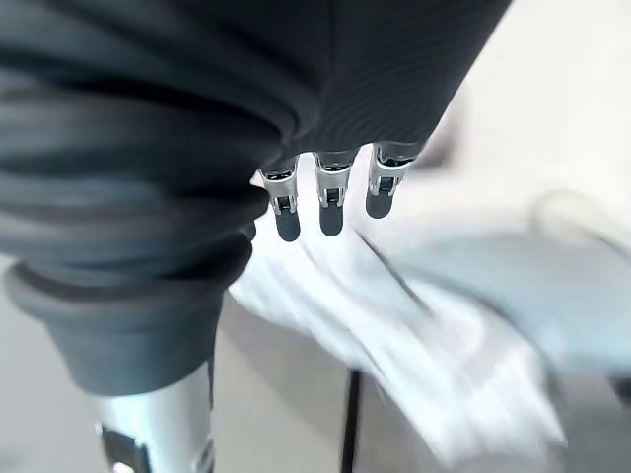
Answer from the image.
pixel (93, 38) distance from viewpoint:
4.4 centimetres.
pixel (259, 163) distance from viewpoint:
7.1 centimetres.
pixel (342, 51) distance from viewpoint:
6.5 centimetres.
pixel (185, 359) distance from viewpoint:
6.5 centimetres.
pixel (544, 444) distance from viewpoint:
23.8 centimetres.
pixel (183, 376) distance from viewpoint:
6.7 centimetres.
